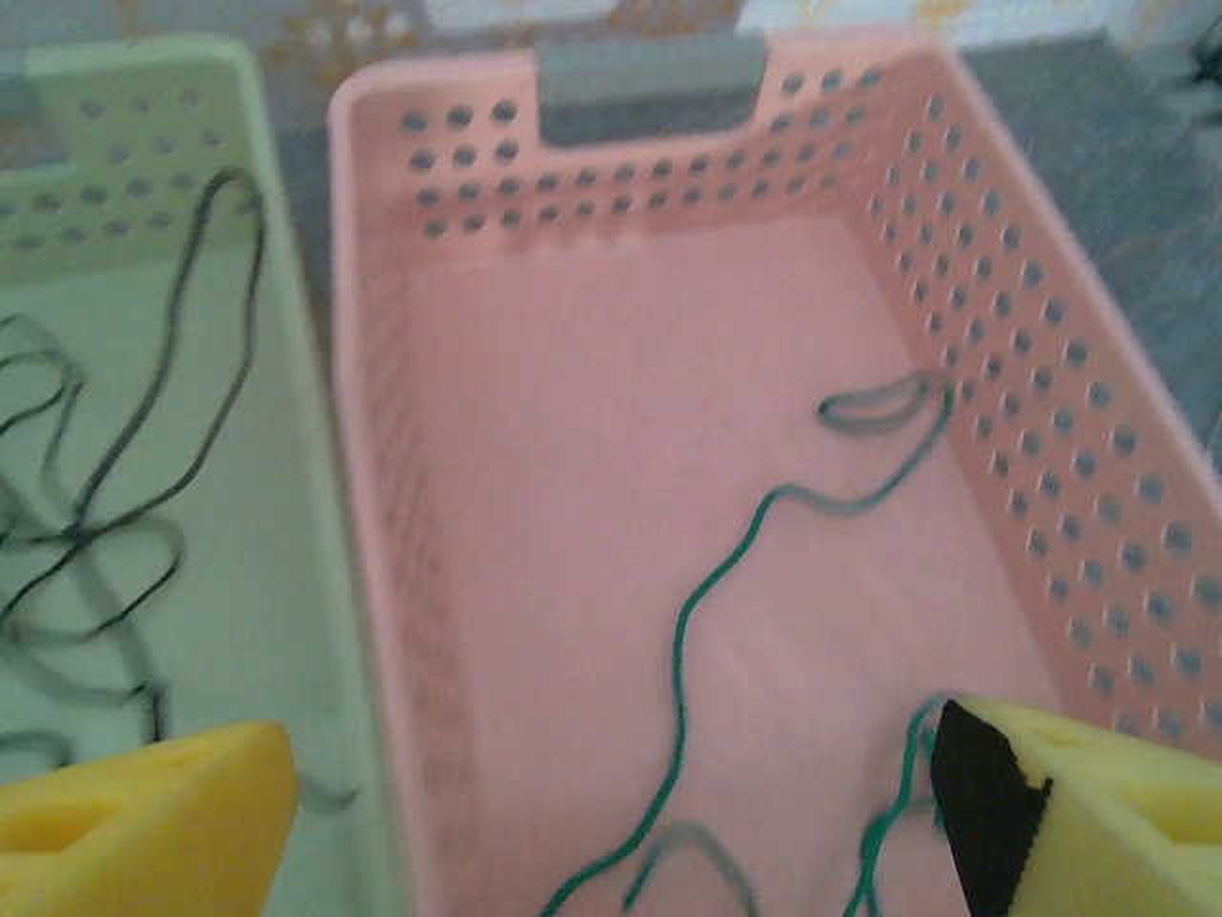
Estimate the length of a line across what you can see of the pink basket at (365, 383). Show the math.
True span ≈ 21.4 cm
Opposite edges: (354, 506), (1198, 448)
Apparent span = √((1198 - 354)² + (506 - 448)²) = 846 px
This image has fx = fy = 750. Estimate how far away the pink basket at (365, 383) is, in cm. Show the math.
Depth = focal length · true span / apparent span = 750 · 21.4 / 846 = 19.0 cm
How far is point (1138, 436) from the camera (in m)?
0.206
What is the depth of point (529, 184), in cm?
27.4
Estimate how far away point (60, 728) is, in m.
0.218
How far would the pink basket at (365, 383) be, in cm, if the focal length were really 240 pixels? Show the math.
Depth = focal length · true span / apparent span = 240 · 21.4 / 846 = 6.1 cm
